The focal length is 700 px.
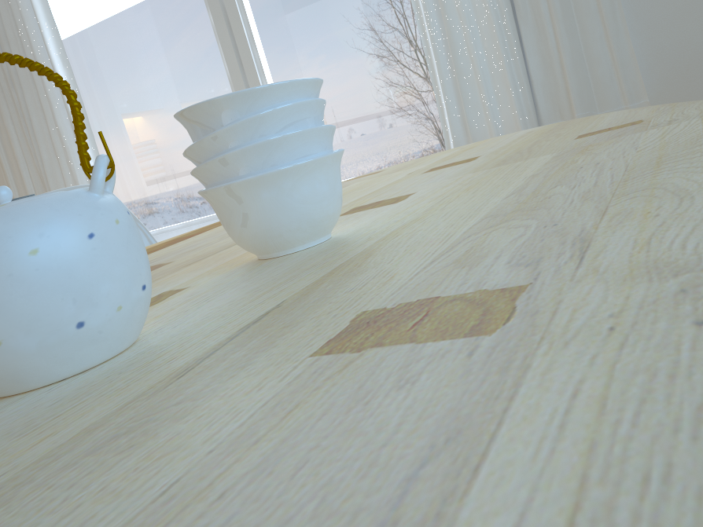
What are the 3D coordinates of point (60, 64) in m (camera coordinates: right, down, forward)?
(-1.54, -1.05, 3.63)

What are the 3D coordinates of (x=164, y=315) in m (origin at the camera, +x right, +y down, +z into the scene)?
(-0.14, 0.04, 0.54)

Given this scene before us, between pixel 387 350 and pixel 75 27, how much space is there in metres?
3.95

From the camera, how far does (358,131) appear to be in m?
3.16

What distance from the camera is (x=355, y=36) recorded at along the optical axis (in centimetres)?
303

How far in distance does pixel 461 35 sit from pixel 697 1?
821 mm

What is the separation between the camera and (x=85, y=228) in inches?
16.1

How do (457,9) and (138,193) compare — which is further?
(138,193)

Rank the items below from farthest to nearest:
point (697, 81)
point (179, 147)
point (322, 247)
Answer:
1. point (179, 147)
2. point (697, 81)
3. point (322, 247)

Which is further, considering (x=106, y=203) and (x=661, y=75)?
(x=661, y=75)

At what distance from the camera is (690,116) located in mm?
832

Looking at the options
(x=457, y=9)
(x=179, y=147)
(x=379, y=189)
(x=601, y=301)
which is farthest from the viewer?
(x=179, y=147)

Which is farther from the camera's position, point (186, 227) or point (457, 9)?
point (186, 227)

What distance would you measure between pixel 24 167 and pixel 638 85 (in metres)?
3.21

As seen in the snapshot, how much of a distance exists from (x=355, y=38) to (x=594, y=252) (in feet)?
9.38

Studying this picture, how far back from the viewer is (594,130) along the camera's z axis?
1.02 metres

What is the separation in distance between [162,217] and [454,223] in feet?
11.3

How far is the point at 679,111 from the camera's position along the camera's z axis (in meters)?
0.94

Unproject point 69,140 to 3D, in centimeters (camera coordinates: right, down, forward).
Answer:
(-152, -66, 370)

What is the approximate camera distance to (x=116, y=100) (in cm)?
371

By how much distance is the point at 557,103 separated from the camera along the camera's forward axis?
8.44 ft

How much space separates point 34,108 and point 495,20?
8.36 ft

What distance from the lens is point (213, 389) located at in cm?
32
